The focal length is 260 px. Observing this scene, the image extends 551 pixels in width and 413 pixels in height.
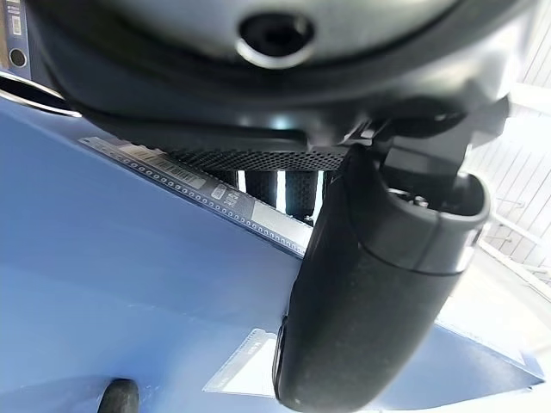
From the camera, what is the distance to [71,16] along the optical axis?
44 mm

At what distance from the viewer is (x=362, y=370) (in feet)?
0.26

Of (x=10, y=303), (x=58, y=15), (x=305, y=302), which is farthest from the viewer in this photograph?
(x=10, y=303)

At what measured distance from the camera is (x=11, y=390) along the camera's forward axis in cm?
12.2

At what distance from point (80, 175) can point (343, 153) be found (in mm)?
83

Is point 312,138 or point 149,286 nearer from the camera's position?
point 312,138

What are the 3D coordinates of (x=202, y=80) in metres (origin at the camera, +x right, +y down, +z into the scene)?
(-0.016, -0.026, 0.050)

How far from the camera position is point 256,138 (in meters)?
0.06

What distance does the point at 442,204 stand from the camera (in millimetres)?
62

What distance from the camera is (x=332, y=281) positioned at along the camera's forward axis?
0.07 metres

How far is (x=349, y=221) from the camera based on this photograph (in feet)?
0.20

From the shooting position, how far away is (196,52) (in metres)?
0.05

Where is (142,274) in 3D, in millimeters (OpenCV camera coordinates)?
(-54, 21, 97)

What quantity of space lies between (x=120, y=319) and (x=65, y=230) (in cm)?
4.7

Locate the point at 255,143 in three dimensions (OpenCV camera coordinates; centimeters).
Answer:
(-0.8, -1.7, 6.1)

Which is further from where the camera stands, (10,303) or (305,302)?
(10,303)

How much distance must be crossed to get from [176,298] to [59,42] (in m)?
0.09

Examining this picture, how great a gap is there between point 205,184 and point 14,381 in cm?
13.7

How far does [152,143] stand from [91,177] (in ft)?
0.10

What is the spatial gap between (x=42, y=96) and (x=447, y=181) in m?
0.15

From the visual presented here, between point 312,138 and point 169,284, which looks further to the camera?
point 169,284

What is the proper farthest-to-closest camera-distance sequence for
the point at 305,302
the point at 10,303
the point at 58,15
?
the point at 10,303, the point at 305,302, the point at 58,15

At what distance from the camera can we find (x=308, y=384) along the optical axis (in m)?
0.09
